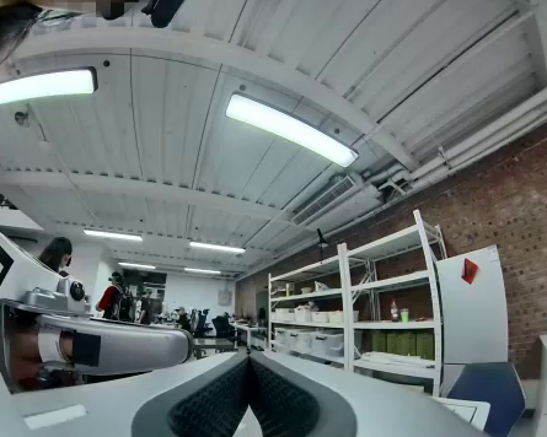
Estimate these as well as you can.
- please estimate depth for the spot at pixel (223,157)
A) 3.53 m B) 1.30 m C) 2.14 m D) 5.81 m
- C)
- How far is it from the spot at pixel (114,216) over to the spot at pixel (223,157)?
A) 1.48 m B) 0.45 m C) 0.81 m D) 2.70 m
- D)
- Work out which of the spot at pixel (177,263) and the spot at pixel (409,345) is closer to the camera.
A) the spot at pixel (409,345) B) the spot at pixel (177,263)
- A)
- Checking: how far is the spot at pixel (364,192) from my camera right now?
A) 3.99 m B) 2.28 m C) 6.96 m
- B)
- Please tell me the depth of the spot at pixel (148,268) as seen from the camera.
A) 4.82 m B) 3.20 m
- A)
- i need the depth for the spot at pixel (114,216)
A) 6.43 m B) 2.94 m
- B)
- I want to know how far the spot at pixel (320,181) is from the camera.
A) 3.77 m B) 2.45 m C) 1.59 m
- B)
